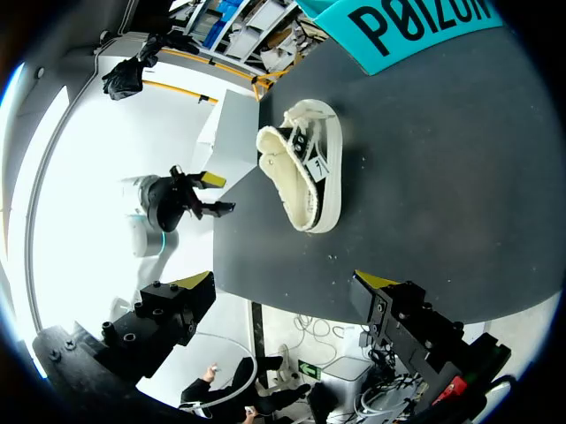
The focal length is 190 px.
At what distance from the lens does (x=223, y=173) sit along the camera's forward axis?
1.873 feet

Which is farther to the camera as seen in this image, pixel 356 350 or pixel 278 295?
pixel 356 350

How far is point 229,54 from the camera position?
1573 millimetres

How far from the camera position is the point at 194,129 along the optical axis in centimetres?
164.2

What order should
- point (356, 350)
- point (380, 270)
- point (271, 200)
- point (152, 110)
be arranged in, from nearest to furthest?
point (380, 270), point (271, 200), point (356, 350), point (152, 110)

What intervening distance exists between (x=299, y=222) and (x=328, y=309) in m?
0.156

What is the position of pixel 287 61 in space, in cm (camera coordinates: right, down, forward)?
(4.3, -190.9, 184.5)

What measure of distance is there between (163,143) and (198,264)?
3.888 feet

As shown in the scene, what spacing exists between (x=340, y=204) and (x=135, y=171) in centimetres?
172.5

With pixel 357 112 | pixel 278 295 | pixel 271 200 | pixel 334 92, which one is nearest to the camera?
pixel 357 112

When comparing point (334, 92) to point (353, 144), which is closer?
point (353, 144)

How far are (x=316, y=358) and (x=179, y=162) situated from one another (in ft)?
6.660

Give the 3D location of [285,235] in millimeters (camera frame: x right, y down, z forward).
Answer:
(1, 54, 390)

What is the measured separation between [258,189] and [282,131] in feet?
0.828

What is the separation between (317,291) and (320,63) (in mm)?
531

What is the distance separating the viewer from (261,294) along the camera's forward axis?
430 mm

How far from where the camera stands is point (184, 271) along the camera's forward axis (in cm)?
137.1

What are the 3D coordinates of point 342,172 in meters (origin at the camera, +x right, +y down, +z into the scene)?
(0.096, -0.061, 0.295)

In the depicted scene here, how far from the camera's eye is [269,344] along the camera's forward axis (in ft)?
4.954

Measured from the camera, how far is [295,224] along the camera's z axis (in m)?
0.295

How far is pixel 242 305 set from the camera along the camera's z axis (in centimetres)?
166.8

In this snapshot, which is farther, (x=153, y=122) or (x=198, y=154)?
(x=153, y=122)

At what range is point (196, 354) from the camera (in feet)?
4.012
